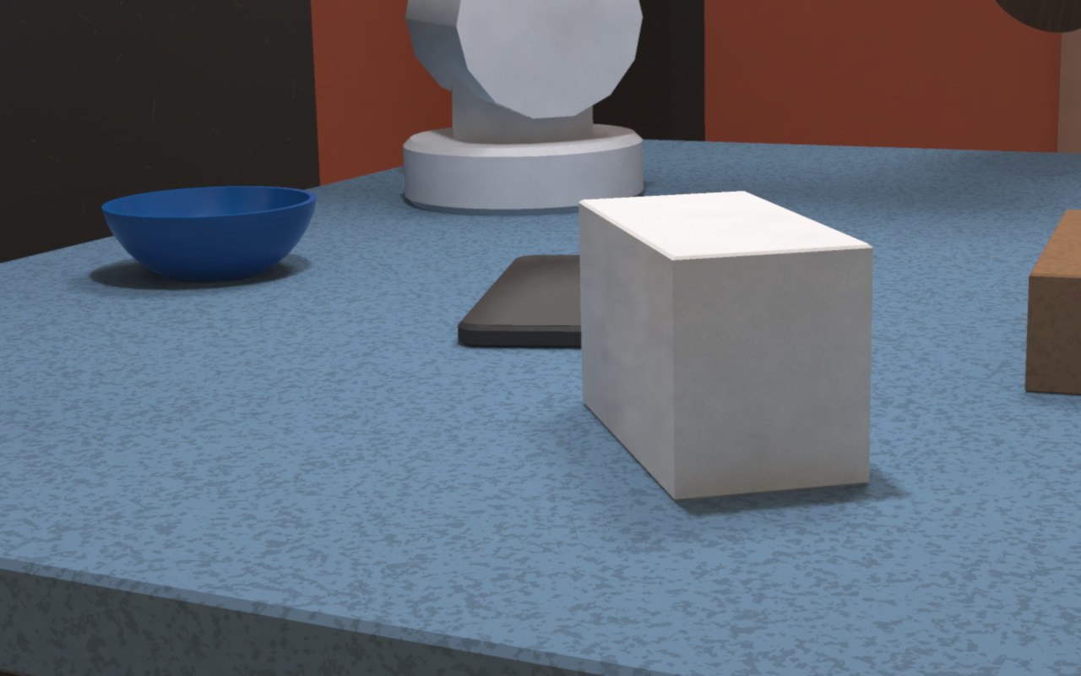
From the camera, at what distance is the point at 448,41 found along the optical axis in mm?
933

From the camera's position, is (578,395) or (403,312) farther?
(403,312)

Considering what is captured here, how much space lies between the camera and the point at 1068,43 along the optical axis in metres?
4.326

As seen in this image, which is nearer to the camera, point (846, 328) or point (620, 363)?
point (846, 328)

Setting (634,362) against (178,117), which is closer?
(634,362)

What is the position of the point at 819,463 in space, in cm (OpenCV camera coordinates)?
(7.3, 3.3, 46.9)

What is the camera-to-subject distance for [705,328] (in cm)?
45.4

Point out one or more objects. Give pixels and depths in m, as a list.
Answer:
- box [727, 342]: 0.456 m

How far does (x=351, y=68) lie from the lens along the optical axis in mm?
3319

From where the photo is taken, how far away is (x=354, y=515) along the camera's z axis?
1.506 ft

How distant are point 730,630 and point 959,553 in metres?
0.073

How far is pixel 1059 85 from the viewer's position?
436.6 centimetres

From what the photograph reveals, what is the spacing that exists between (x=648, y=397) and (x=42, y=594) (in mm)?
163

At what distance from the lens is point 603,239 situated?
0.519 meters

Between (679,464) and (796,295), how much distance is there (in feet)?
0.172

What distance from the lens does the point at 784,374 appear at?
461 millimetres

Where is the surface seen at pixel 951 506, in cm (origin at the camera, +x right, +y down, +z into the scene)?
(10.3, 4.2, 45.4)

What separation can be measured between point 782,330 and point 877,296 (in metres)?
0.263
